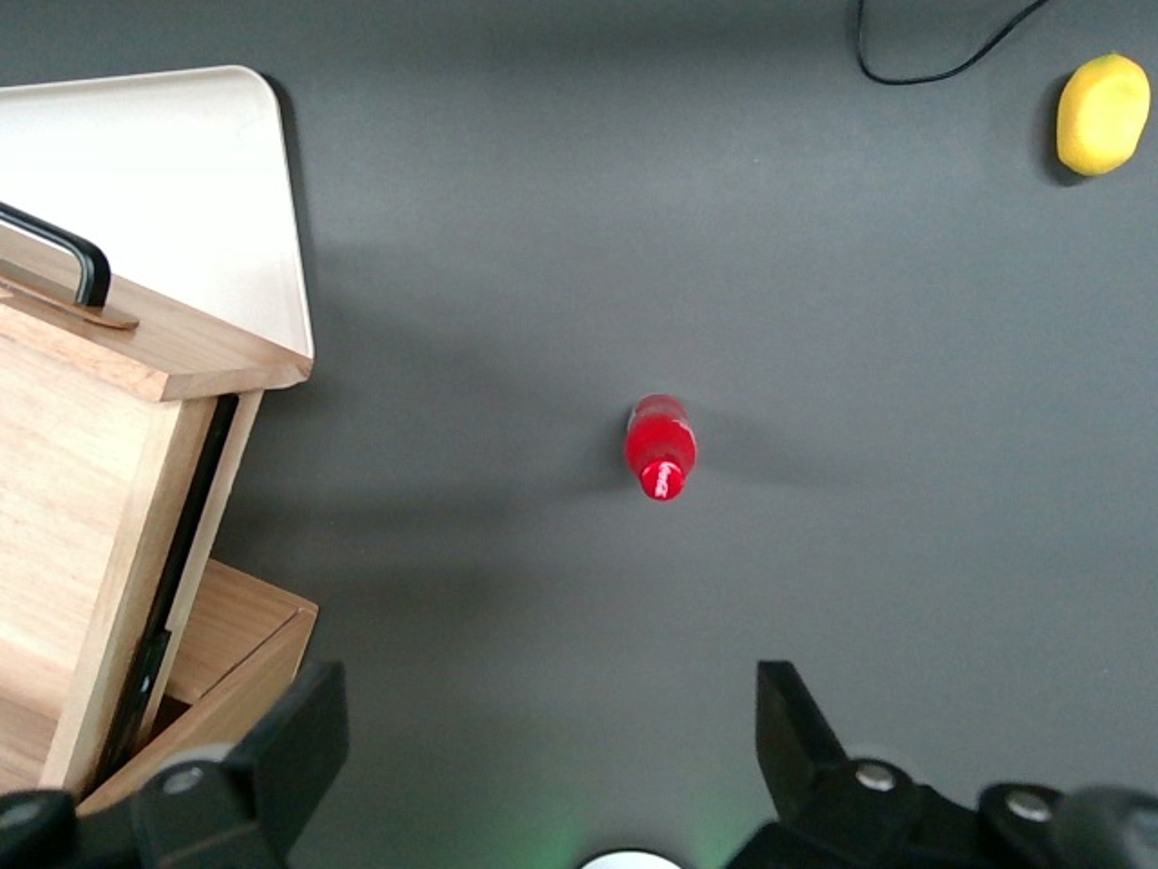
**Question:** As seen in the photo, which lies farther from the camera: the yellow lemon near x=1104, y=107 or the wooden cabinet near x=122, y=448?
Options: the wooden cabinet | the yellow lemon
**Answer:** the yellow lemon

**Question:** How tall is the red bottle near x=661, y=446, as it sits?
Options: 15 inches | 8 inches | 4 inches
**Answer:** 8 inches

